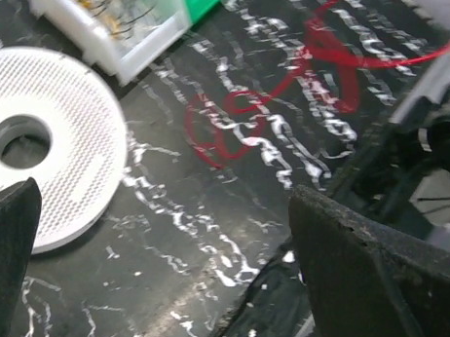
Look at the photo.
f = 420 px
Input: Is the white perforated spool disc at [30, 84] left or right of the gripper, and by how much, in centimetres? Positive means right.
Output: -13.3
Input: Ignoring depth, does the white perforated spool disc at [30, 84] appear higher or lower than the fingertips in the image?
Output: higher
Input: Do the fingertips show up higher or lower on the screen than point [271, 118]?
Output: lower
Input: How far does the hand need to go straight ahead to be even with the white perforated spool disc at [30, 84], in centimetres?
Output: 22.3
